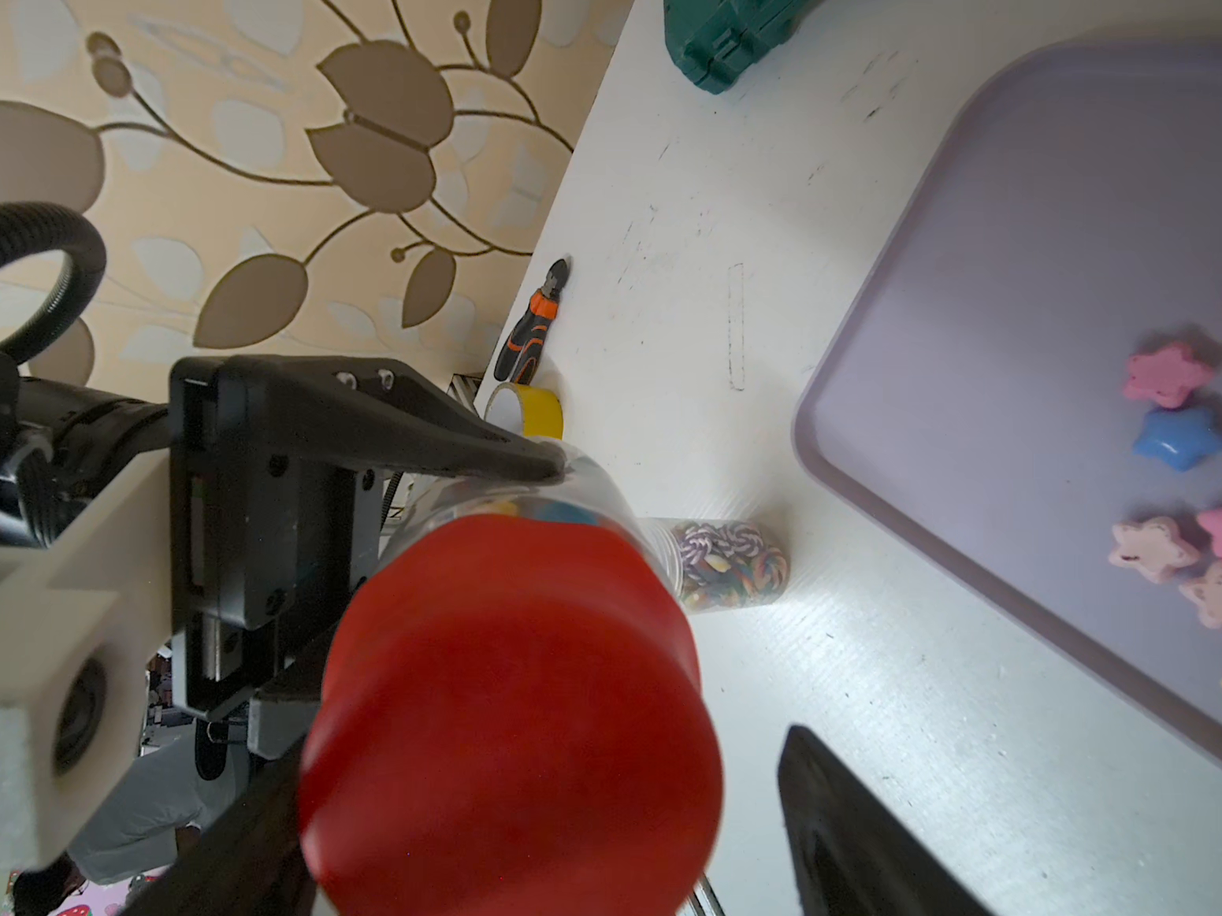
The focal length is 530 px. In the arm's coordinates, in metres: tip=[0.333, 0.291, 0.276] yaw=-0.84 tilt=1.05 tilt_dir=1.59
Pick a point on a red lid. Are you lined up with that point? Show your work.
Red lid: at (510, 789)
Where the gripper would land, going straight down: (545, 764)
Gap right in the image ≈ 0.014 m (measured in the arm's xy plane; from this camera angle, the point appears left of the landing spot)
Gap up in the image ≈ 0.004 m
Image right, in the arm's axes = (cos(yaw), sin(yaw)) = (cos(-0.84), sin(-0.84)) = (0.667, -0.745)
Image up, in the arm's axes = (-sin(yaw), cos(yaw)) = (0.745, 0.667)
Move = gap right × image right + gap up × image up = 0.014 × (0.667, -0.745) + 0.004 × (0.745, 0.667) = (0.012, -0.008) m
New position = tip + move = (0.333, 0.291) + (0.012, -0.008) = (0.345, 0.283) m
Length of the move = √(0.012² + (-0.008)²) = 0.014 m
Lined up (within 0.02 m)? 0.014 < 0.02, so yes
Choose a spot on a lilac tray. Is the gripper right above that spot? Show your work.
Lilac tray: at (1105, 182)
Where the gripper would land, going straight down: (545, 764)
Gap right in the image ≈ 0.057 m
Gap up in the image ≈ 0.182 m
Image right, in the arm's axes = (cos(yaw), sin(yaw)) = (cos(-0.84), sin(-0.84)) = (0.667, -0.745)
Image up, in the arm's axes = (-sin(yaw), cos(yaw)) = (0.745, 0.667)
Move = gap right × image right + gap up × image up = 0.057 × (0.667, -0.745) + 0.182 × (0.745, 0.667) = (0.174, 0.079) m
New position = tip + move = (0.333, 0.291) + (0.174, 0.079) = (0.507, 0.370) m
Length of the move = √(0.174² + 0.079²) = 0.191 m
Lined up (within 0.02 m)? 0.191 ≥ 0.02, so no
